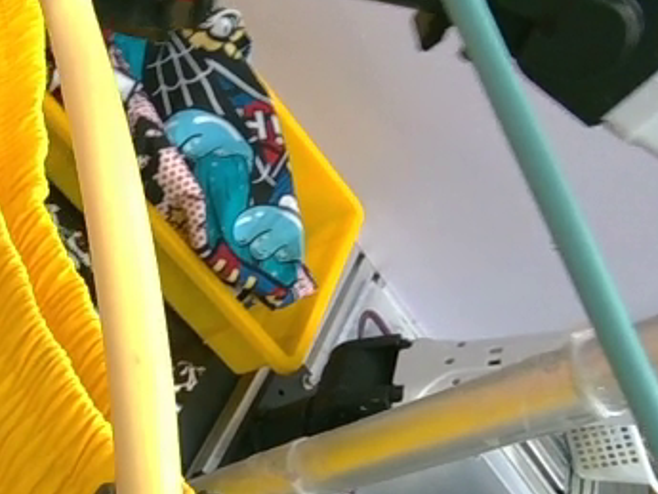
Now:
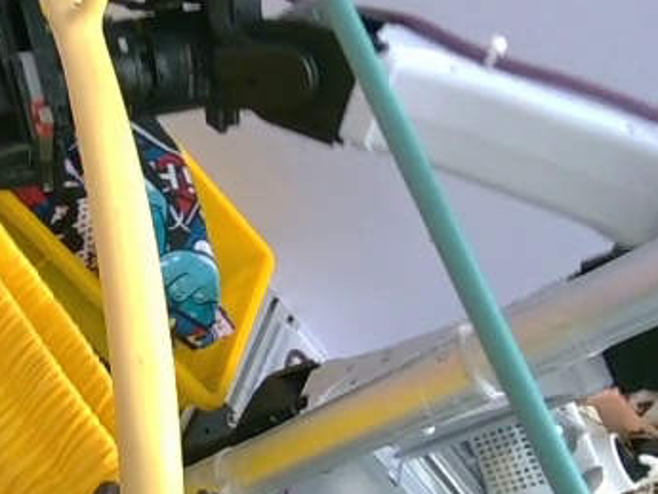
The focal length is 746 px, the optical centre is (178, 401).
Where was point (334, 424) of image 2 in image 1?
[427, 425]
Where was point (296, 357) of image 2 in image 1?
[372, 323]
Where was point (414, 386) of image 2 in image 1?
[513, 397]
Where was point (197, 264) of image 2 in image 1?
[281, 220]
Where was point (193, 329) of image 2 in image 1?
[273, 288]
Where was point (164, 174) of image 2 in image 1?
[252, 122]
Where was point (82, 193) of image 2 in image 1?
[165, 143]
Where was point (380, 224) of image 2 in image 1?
[481, 179]
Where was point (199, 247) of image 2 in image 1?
[284, 202]
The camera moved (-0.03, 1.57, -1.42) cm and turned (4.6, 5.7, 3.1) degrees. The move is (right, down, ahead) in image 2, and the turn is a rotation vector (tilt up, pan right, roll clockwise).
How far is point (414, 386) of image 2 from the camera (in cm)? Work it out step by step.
In image 1: (513, 397)
Lens distortion: small
Without the rotation = (513, 397) rotated by (-4.6, -5.7, -3.1) degrees = (429, 441)
Disparity in y = 441 - 386 = 55 px
Pixels from centre = 441 - 401 = 40 px
Depth = (focal length * move down - pixels from centre * move ahead) / disparity = (746 * 1.57 - 40 * (-1.42)) / 55 = (1171.22 - (-56.8)) / 55 = 1228.02 / 55 = 22.3 cm
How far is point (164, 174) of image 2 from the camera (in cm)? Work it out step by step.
In image 1: (252, 122)
Lens distortion: small
Without the rotation = (252, 122) rotated by (-4.6, -5.7, -3.1) degrees = (163, 188)
Disparity in y = 188 - 174 = 14 px
Pixels from centre = 188 - 401 = -213 px
Depth = (focal length * move down - pixels from centre * move ahead) / disparity = (746 * 1.57 - (-213) * (-1.42)) / 14 = (1171.22 - 302.46) / 14 = 868.76 / 14 = 62.1 cm
